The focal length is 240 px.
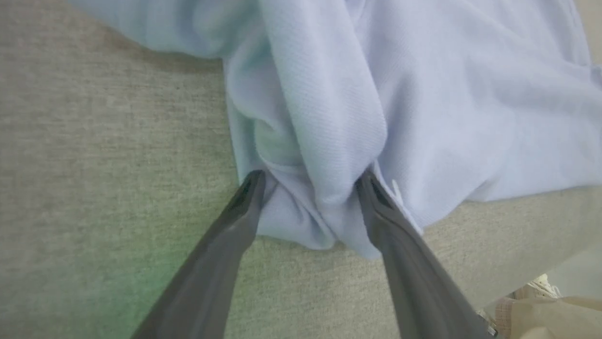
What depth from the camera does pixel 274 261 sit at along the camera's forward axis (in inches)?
4.14

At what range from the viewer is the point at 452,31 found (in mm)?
130

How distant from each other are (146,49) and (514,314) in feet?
2.34

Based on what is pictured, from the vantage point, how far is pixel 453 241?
14.6 cm

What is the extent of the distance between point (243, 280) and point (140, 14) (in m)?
0.11

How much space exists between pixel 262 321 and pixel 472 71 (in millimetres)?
176

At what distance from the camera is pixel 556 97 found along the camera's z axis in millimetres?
172

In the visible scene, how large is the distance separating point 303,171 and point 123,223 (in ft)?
0.23

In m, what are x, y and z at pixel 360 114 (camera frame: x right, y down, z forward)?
(0.022, -0.020, 0.085)

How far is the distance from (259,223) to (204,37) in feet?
0.24

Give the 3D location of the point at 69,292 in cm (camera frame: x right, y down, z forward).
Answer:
(-8.2, 4.4, 8.0)

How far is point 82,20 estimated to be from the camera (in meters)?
0.08

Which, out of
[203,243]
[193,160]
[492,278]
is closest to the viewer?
[203,243]

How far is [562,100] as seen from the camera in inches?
6.98

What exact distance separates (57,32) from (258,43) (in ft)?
0.24

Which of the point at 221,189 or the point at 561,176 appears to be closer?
the point at 221,189

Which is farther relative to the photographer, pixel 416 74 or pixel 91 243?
pixel 416 74

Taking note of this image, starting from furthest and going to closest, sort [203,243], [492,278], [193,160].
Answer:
1. [492,278]
2. [193,160]
3. [203,243]

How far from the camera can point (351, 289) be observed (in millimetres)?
121

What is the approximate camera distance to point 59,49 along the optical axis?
0.08m

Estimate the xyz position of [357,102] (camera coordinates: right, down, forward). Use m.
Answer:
(0.020, -0.024, 0.083)

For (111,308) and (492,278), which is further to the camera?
(492,278)

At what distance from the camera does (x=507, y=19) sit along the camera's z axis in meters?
0.16
